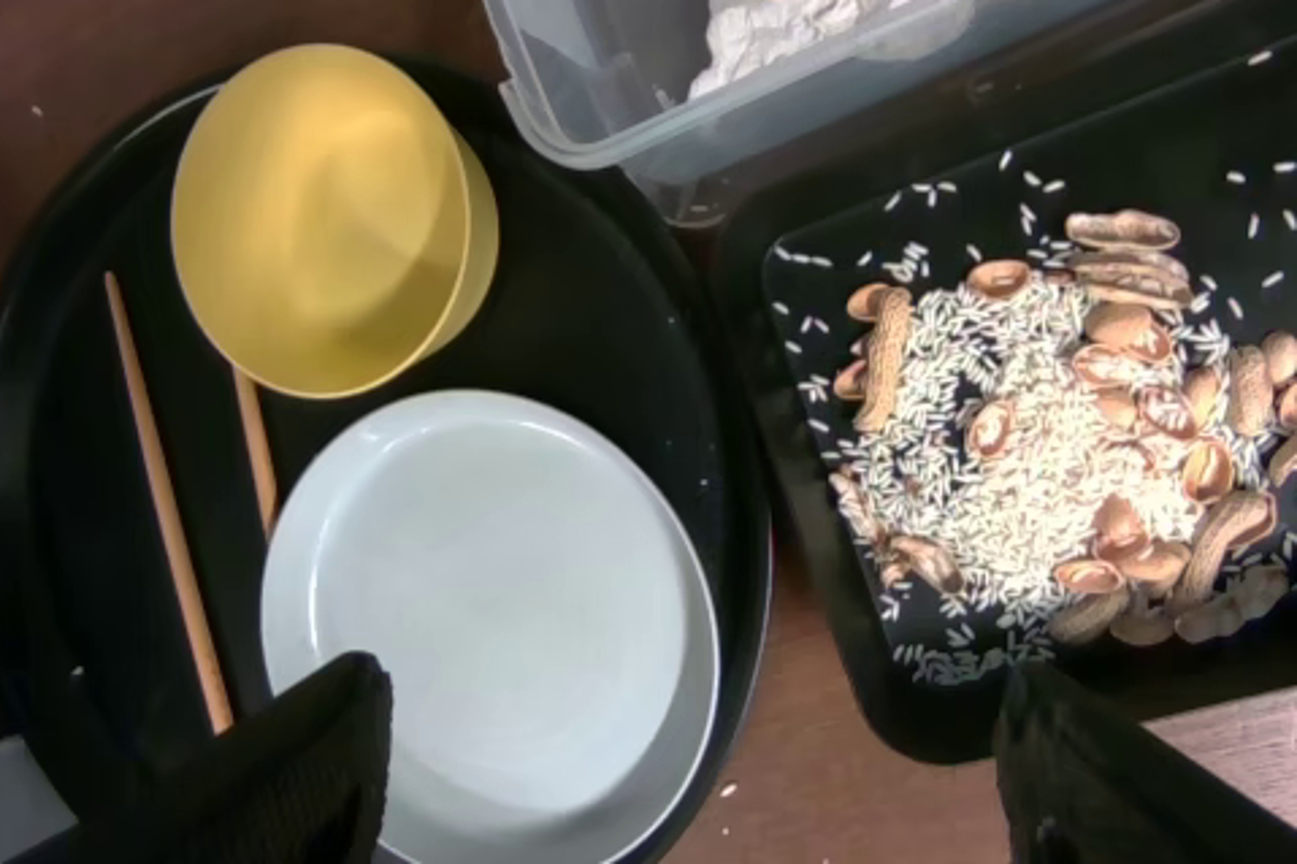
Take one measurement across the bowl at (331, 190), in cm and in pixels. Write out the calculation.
True size ≈ 11.5 cm
Edge pixels: (198, 321), (447, 125)
Size in the image = √((447 − 198)² + (321 − 125)²) = 317 px
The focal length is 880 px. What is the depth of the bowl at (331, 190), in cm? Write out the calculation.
Distance from the camera = focal length × true size / size in the image = 880 × 11.5 / 317 = 31.9 cm
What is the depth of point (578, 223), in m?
0.324
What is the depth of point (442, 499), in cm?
34.3
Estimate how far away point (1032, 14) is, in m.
0.247
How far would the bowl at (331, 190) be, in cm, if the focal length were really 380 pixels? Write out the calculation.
Distance from the camera = focal length × true size / size in the image = 380 × 11.5 / 317 = 13.8 cm
